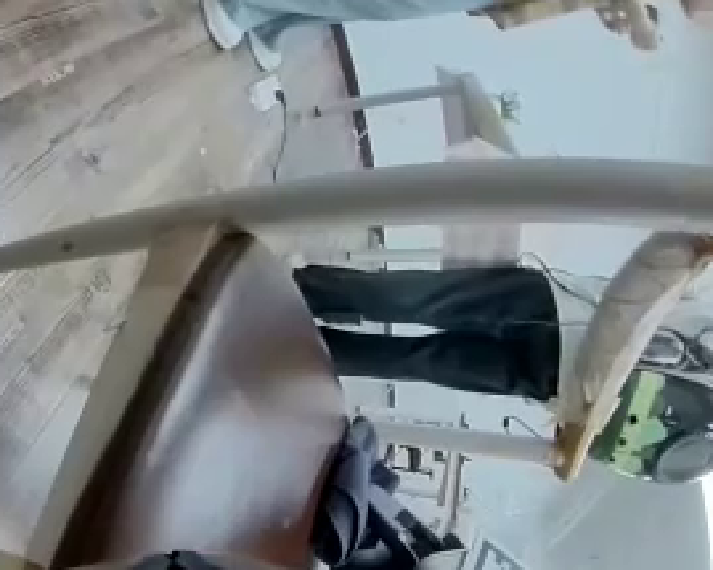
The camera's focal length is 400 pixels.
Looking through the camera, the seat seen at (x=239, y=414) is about 18.2 cm away.
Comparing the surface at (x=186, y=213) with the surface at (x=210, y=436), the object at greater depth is the surface at (x=186, y=213).
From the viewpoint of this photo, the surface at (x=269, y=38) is 123.1 cm away.
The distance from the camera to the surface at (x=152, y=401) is 13.0 cm.
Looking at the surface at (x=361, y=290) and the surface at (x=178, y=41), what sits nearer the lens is the surface at (x=178, y=41).
